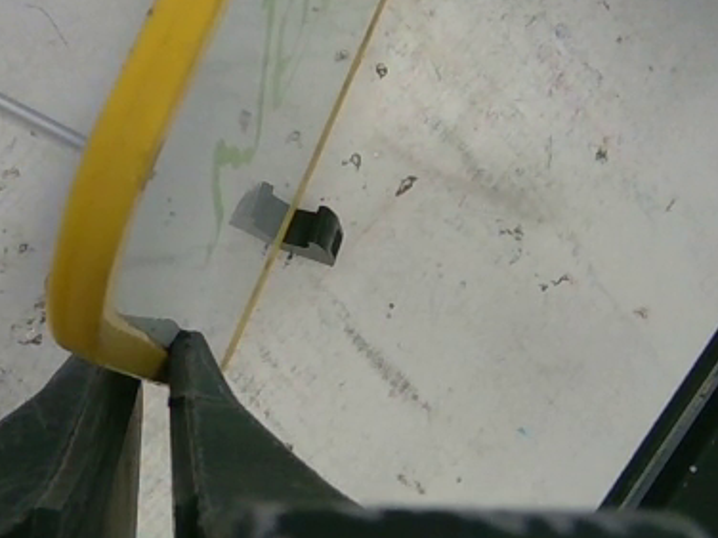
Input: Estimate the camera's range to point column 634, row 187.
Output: 38.0 cm
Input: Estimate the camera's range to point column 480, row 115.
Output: 34.1 cm
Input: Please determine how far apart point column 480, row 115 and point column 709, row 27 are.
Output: 13.0 cm
